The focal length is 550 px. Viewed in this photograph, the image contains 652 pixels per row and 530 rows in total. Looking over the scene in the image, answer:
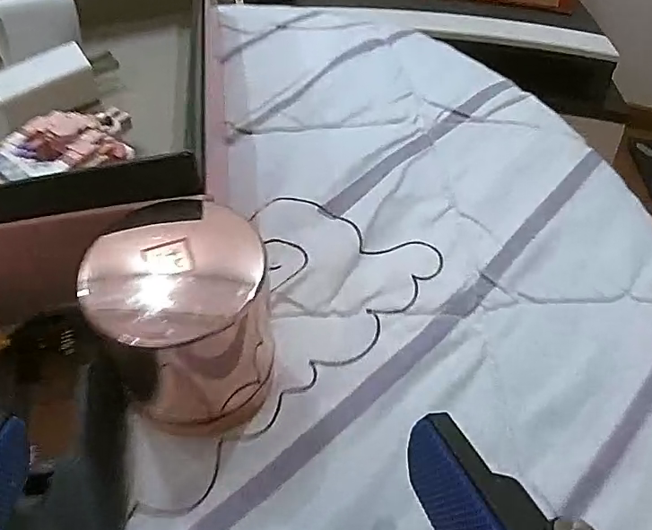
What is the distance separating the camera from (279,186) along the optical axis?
0.683 feet

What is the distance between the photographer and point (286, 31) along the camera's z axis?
29.3 centimetres

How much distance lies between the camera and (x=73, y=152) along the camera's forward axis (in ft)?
0.616

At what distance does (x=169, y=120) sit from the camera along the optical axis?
0.774ft

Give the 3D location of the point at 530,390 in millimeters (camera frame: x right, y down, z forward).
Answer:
(62, 36, 154)

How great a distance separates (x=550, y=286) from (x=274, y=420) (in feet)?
0.333

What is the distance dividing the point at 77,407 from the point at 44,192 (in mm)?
61

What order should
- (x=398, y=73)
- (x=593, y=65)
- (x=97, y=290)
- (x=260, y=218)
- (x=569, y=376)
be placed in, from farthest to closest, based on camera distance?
(x=593, y=65) → (x=398, y=73) → (x=260, y=218) → (x=569, y=376) → (x=97, y=290)

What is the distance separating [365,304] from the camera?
0.570ft

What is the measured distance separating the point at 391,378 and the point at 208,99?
0.348ft

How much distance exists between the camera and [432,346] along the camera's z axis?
6.46 inches

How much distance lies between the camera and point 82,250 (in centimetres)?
14.7

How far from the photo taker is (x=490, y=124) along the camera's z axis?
23.4 centimetres

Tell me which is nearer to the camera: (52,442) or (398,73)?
(52,442)

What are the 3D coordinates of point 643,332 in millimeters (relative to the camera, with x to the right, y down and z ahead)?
(110, 22, 166)

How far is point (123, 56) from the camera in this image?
0.280 meters

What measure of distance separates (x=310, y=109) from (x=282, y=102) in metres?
0.015

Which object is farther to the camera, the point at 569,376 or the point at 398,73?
the point at 398,73

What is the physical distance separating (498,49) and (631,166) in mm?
612

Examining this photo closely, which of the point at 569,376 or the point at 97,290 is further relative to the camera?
the point at 569,376

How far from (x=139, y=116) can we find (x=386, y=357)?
16.2 cm

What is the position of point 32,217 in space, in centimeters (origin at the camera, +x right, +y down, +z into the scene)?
(-8.0, -1.4, 13.7)

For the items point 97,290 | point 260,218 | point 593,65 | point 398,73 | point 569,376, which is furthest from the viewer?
point 593,65
